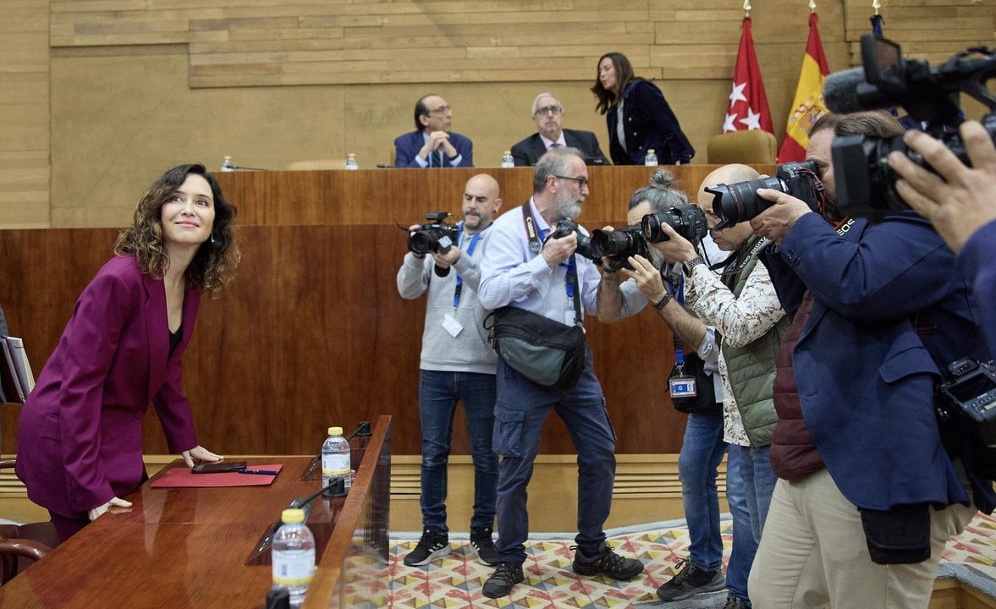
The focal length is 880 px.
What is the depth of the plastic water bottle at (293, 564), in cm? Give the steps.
Edge pixels: (293, 508), (293, 608)
Actual span: about 14.2 cm
Apparent span = 608 - 508 = 100 px
Depth = focal length * actual span / apparent span = 880 * 14.2 / 100 = 125.0 cm
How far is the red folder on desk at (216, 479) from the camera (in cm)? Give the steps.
Edge pixels: (155, 479), (277, 476)
Actual span: about 29.8 cm
Apparent span = sqrt((277 - 155)^2 + (479 - 476)^2) = 122 px
Depth = focal length * actual span / apparent span = 880 * 29.8 / 122 = 215.0 cm
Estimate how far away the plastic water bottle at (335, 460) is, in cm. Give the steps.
Edge pixels: (340, 426), (343, 493)
Actual span: about 14.9 cm
Apparent span = sqrt((343 - 340)^2 + (493 - 426)^2) = 67 px
Depth = focal length * actual span / apparent span = 880 * 14.9 / 67 = 195.7 cm
